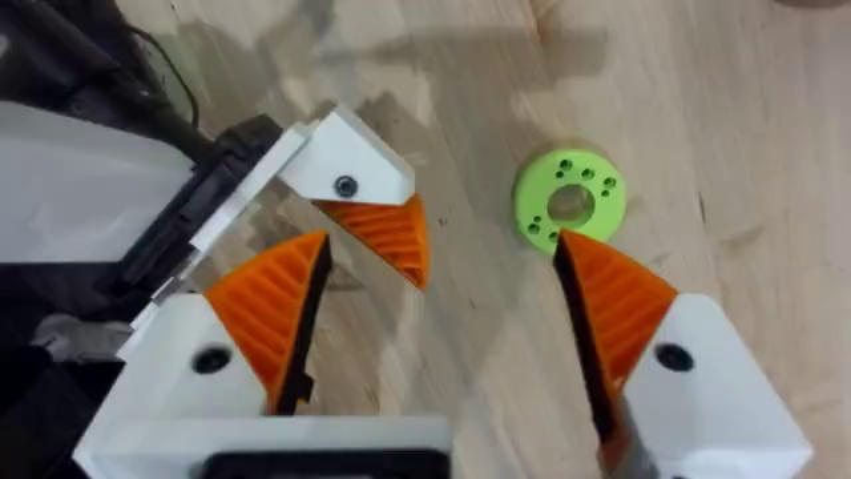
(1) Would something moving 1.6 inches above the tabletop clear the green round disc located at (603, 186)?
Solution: Yes.
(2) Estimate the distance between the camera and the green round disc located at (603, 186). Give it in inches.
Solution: 15.3 inches.
